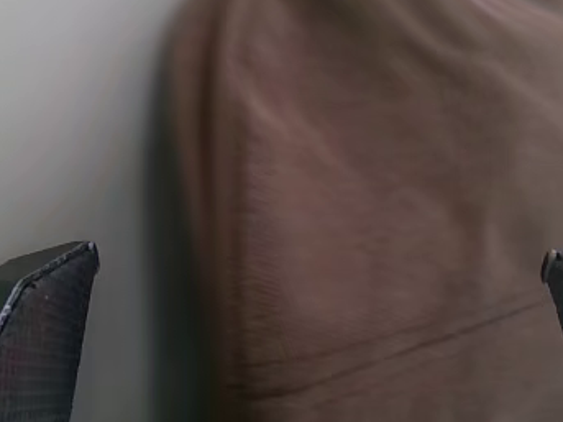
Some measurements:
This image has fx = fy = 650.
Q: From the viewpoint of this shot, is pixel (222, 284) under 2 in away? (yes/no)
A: no
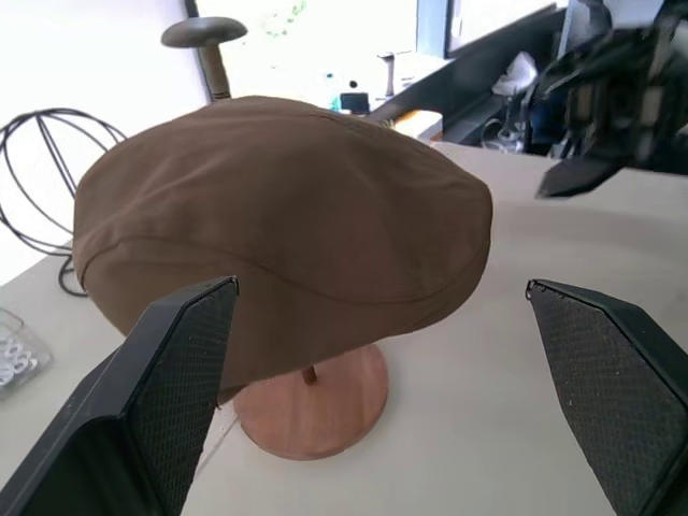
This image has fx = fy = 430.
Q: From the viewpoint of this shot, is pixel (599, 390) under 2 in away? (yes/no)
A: no
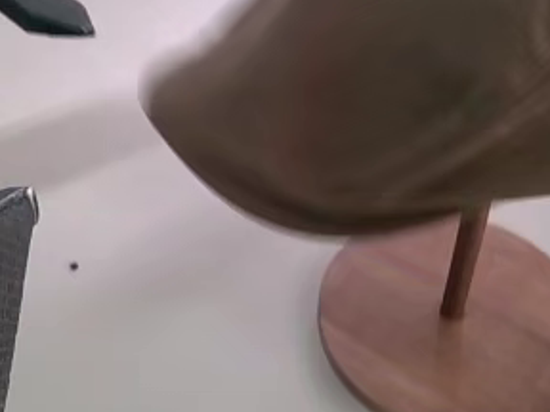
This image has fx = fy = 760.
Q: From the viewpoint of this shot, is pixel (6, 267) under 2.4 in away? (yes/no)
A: no
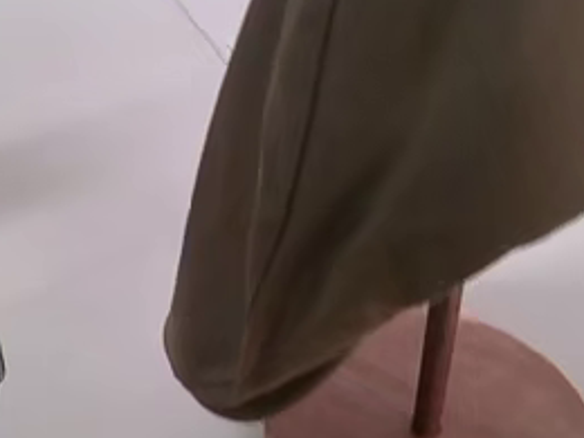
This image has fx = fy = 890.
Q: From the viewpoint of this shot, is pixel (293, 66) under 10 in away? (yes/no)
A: yes
